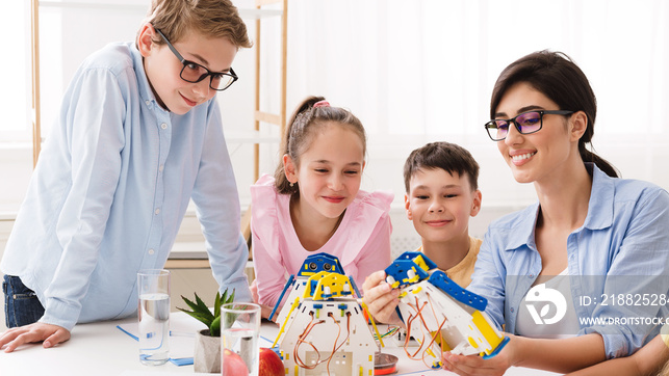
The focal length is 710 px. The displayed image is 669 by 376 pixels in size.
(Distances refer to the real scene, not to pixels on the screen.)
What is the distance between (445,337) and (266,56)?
2.40 metres

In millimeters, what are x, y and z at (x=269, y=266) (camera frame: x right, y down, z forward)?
(-188, 229, 2085)

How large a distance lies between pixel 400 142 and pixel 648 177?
1.28 meters

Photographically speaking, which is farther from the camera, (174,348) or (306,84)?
(306,84)

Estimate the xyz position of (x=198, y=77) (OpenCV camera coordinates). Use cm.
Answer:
(-34, -27, 177)

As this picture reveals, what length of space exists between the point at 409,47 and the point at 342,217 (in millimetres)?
1584

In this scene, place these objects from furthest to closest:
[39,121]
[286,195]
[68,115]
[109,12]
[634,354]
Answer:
[109,12]
[39,121]
[286,195]
[68,115]
[634,354]

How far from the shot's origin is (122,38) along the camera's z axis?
335 cm

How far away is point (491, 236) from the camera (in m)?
1.91

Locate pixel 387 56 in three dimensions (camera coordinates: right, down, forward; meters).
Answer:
(0.26, -0.64, 3.48)

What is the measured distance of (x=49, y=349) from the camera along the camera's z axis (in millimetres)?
1577

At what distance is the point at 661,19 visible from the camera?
365 cm

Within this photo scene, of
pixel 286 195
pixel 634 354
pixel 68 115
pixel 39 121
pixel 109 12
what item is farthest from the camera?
pixel 109 12

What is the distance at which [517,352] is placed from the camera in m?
1.41

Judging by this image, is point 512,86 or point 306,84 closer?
point 512,86

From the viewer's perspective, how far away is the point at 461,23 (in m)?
3.53

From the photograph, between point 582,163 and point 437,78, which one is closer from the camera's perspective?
point 582,163

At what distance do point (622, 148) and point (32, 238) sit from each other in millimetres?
2911

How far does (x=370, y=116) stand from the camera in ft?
11.6

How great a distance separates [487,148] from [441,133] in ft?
0.79

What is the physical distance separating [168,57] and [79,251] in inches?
20.2

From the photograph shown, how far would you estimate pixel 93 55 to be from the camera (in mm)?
1780

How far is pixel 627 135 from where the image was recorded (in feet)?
12.1
